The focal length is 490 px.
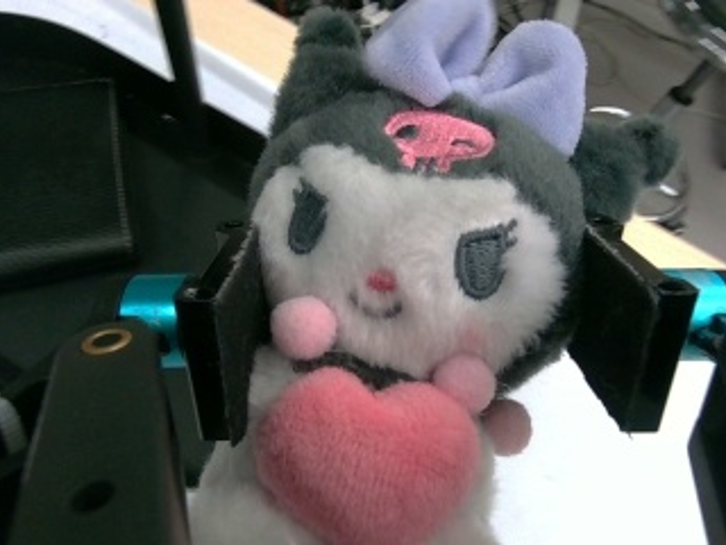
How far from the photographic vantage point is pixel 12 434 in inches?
2.66

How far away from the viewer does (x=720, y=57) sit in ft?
2.374

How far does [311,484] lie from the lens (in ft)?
0.236

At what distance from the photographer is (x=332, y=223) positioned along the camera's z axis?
0.091 metres

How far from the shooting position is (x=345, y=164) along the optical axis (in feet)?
0.304

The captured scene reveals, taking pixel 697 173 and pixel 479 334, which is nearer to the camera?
pixel 479 334

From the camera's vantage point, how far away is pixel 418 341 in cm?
8.9

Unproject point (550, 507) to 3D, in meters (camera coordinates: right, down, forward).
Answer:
(0.083, 0.103, 0.214)

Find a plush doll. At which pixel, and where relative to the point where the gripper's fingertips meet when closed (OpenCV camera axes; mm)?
[409,282], offset (-3, -5, -25)

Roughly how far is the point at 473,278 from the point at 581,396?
0.614ft

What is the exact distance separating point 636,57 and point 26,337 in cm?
178.7

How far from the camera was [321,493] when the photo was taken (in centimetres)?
7.1

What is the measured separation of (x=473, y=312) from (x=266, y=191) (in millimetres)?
46

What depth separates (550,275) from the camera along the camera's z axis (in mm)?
91

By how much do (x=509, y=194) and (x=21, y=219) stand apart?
0.216m

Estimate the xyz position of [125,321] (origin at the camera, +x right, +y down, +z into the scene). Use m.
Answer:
(-0.036, 0.007, 0.076)

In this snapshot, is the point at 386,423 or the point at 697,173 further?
the point at 697,173

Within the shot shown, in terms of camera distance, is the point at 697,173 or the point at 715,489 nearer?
the point at 715,489
